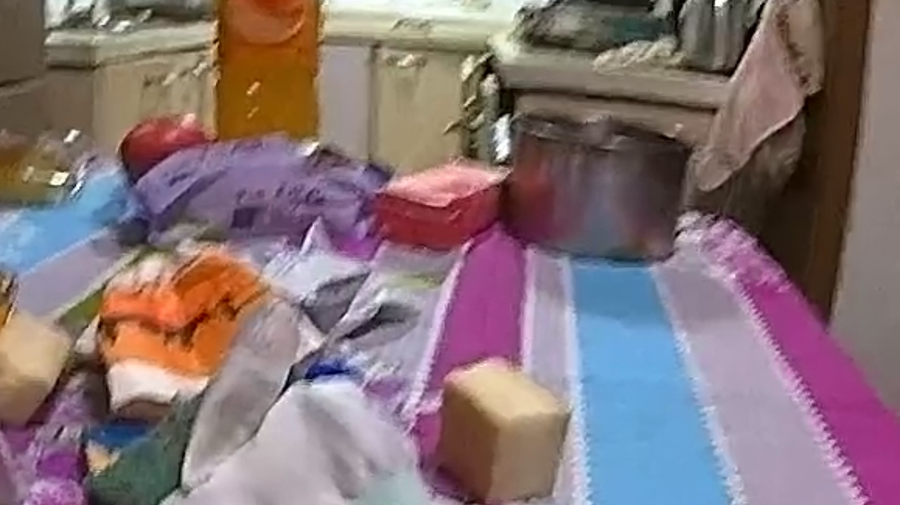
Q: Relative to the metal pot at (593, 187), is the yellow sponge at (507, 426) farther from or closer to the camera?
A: closer
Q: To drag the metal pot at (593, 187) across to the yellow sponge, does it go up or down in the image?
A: down
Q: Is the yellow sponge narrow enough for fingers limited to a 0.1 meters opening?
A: yep
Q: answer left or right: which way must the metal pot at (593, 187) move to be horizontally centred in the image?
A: left
